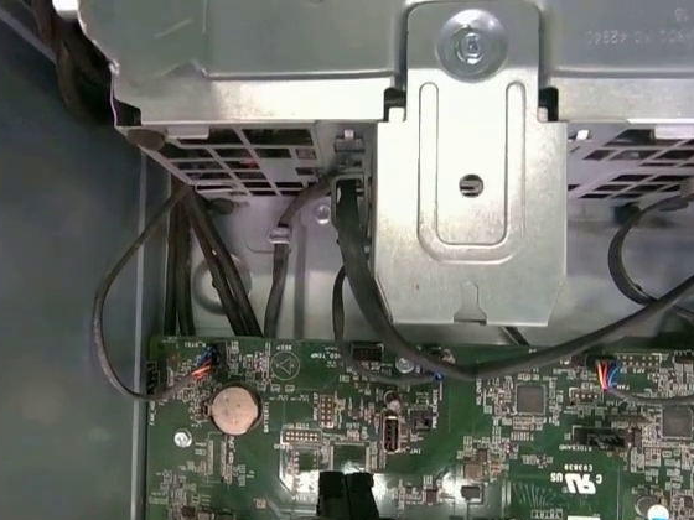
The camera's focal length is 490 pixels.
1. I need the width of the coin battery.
about 2.1 centimeters
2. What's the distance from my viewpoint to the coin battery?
about 20.5 centimeters
